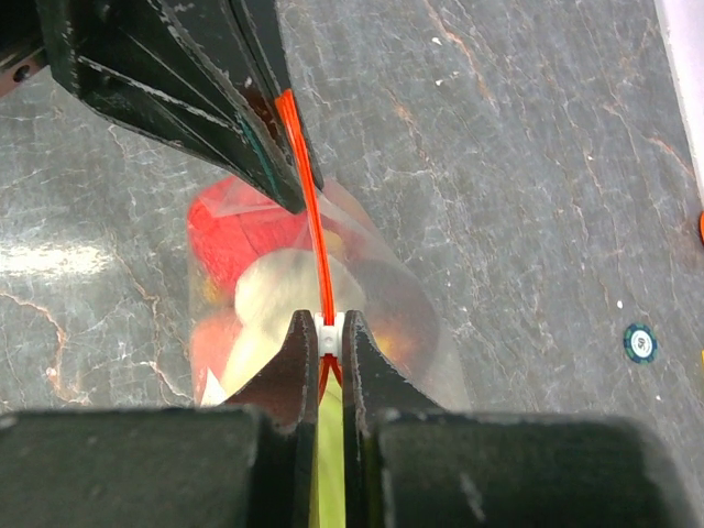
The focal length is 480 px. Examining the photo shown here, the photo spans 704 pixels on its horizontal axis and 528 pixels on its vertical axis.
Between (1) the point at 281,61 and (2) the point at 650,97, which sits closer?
(1) the point at 281,61

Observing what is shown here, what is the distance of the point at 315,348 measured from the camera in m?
0.11

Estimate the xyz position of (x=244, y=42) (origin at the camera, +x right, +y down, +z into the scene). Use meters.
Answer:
(-0.028, -0.058, 0.123)

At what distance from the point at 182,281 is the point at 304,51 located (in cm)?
23.6

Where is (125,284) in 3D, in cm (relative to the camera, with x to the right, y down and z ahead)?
(-16.7, 1.5, 34.5)

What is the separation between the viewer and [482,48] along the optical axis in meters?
0.50

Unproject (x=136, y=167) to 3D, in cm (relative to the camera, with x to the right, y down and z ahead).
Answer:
(-16.8, -7.5, 36.4)

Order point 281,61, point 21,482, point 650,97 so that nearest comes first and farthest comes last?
point 21,482, point 281,61, point 650,97

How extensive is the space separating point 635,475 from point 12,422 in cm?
4.3

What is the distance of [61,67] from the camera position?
13.2 cm

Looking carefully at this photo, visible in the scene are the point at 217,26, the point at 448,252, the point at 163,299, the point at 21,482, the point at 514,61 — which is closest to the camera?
the point at 21,482

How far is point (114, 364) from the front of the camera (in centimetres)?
33.2

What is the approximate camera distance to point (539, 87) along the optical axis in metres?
0.51

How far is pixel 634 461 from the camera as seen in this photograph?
0.03 metres

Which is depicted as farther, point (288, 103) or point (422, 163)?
point (422, 163)

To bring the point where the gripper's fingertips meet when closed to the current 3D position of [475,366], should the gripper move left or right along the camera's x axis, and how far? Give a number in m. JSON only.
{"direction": "right", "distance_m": 0.114}

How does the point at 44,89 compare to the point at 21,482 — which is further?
the point at 44,89

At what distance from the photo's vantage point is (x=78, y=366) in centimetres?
32.4

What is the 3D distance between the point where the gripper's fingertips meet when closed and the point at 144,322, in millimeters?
244

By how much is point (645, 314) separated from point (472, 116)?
0.27 metres

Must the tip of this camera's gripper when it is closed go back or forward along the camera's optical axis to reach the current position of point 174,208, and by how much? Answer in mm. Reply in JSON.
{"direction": "forward", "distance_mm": 218}

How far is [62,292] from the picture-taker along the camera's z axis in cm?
33.0

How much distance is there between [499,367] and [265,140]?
35.3 cm

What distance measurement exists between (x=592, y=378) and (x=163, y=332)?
0.39m

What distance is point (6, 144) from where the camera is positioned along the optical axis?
0.34 meters

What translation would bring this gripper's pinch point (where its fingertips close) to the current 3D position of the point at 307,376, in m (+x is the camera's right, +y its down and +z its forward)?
(-0.003, 0.005, -0.058)

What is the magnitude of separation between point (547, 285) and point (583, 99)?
22.3 cm
